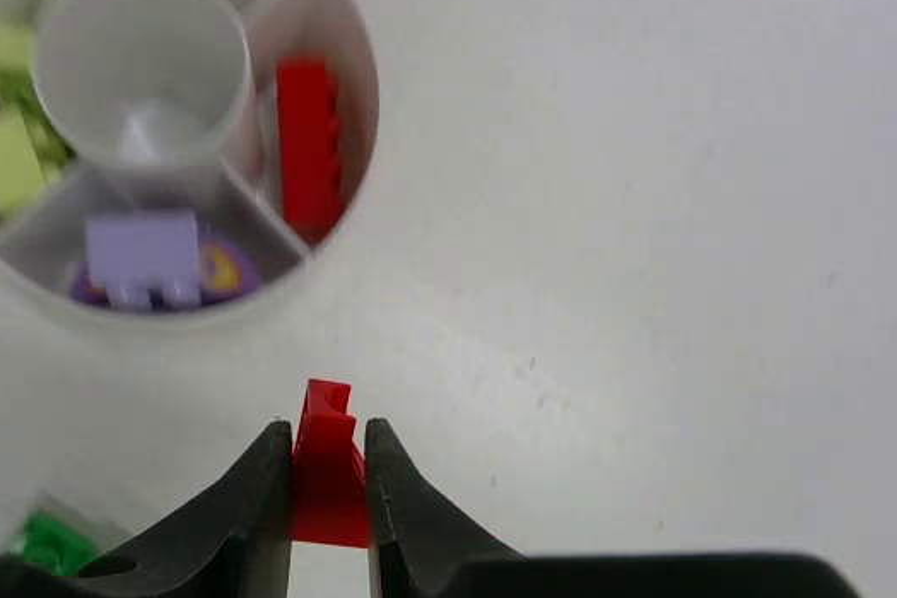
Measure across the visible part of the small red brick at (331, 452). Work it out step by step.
True span ≈ 3.6 cm
Opposite edges: (331, 381), (331, 544)
Span in pixels = 544 - 381 = 163 px
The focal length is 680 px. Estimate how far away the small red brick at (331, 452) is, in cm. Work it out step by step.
Distance from the camera = focal length × true span / span in pixels = 680 × 3.6 / 163 = 15.0 cm
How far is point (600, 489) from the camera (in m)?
0.324
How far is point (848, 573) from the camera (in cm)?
33.6
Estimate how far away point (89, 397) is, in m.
0.302
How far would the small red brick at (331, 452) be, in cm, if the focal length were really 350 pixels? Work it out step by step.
Distance from the camera = focal length × true span / span in pixels = 350 × 3.6 / 163 = 7.7 cm
